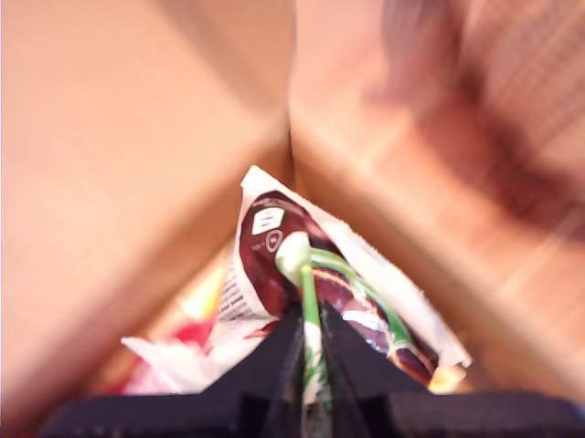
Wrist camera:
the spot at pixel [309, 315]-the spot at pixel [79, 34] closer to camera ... the spot at pixel [309, 315]
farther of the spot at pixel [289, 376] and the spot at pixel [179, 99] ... the spot at pixel [179, 99]
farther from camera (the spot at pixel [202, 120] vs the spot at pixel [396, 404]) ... the spot at pixel [202, 120]
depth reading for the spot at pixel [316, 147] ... 15.2 centimetres
